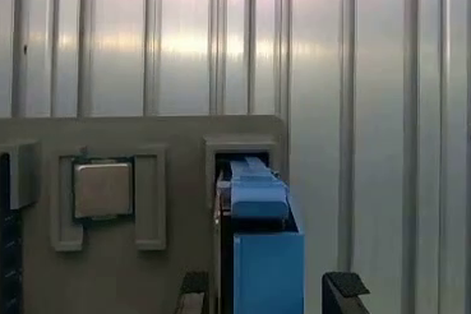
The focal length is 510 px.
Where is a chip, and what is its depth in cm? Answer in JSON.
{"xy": [100, 190], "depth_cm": 28.7}
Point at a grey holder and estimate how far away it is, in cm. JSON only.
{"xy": [123, 298], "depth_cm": 29.5}
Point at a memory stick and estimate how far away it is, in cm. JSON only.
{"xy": [10, 259], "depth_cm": 28.2}
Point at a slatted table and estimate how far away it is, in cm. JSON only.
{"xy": [405, 105], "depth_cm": 31.6}
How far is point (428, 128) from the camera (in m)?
0.31
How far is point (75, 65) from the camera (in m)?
0.31
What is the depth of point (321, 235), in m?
0.31
